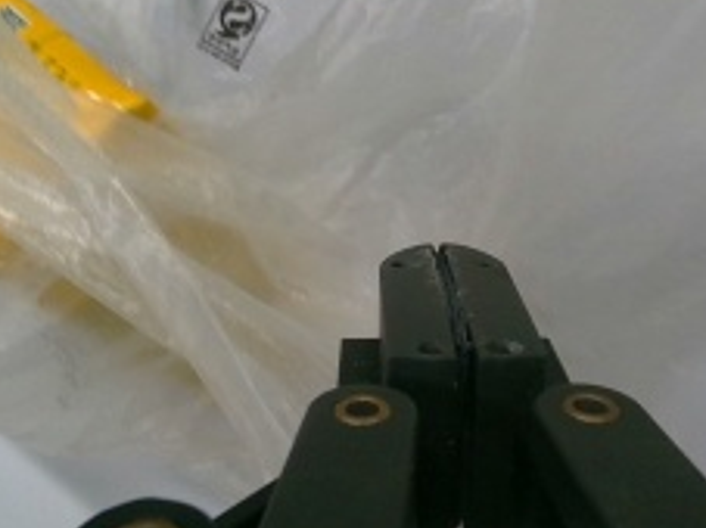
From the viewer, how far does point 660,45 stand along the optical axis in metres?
0.209

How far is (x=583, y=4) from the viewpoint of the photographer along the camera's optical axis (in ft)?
0.717

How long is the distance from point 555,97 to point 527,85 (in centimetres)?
1.0

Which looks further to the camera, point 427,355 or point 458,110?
point 458,110

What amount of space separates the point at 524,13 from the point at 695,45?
55 mm

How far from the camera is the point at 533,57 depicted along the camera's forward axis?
221 millimetres

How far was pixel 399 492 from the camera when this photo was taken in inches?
2.34

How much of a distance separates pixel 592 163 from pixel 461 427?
0.490 ft

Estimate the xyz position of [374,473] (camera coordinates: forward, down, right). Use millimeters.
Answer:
(62, 19, 2)

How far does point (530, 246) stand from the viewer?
206 millimetres

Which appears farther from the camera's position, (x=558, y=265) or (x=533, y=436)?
(x=558, y=265)

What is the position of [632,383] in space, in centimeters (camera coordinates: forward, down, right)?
(18.0, 3.3, 7.7)

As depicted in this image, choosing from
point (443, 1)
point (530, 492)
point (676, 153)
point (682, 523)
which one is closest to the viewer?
point (682, 523)

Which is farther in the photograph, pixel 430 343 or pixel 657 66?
pixel 657 66

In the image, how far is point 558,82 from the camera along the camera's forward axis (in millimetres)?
217

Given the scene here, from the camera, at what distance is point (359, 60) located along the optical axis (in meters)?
0.237

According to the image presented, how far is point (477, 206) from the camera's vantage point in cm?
21.6

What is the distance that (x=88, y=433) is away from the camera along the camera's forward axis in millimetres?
206

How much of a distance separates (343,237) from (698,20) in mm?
131

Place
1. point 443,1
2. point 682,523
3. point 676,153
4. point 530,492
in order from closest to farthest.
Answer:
1. point 682,523
2. point 530,492
3. point 676,153
4. point 443,1

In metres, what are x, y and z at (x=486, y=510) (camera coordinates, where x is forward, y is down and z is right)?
(0.079, 0.030, 0.016)

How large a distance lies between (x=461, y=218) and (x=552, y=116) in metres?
0.044
